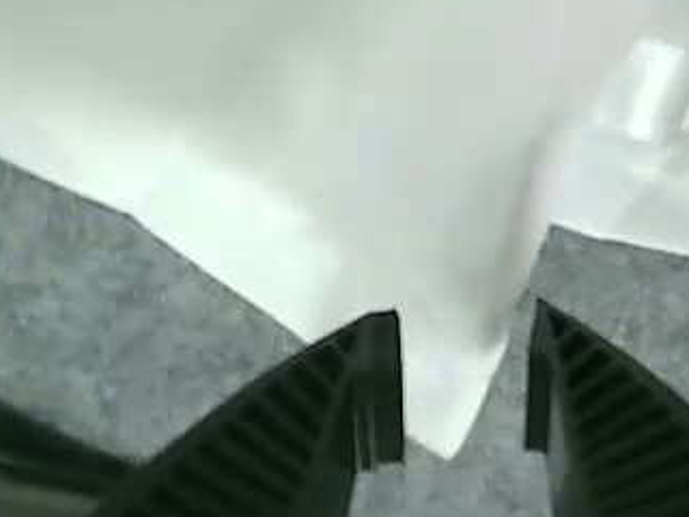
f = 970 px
Are the camera and point [485, 485] separated by more than 12 cm?
A: No B: Yes
B: Yes
how far away is point [169, 397] from the camera in this shot
A: 4.6 cm B: 18.8 cm C: 11.8 cm D: 7.4 cm
B: 18.8 cm
Which is the far one, point [100, 1] or point [69, 384]?
A: point [100, 1] B: point [69, 384]
B: point [69, 384]
Camera distance of point [565, 294]?
A: 24.6 cm B: 17.2 cm C: 35.2 cm
B: 17.2 cm
Tell me the distance between the camera and point [657, 315].
A: 17.3 cm B: 10.8 cm
A: 17.3 cm
Would you say point [423, 104] lies more than 30 cm from where the camera is?
A: No B: Yes
A: No
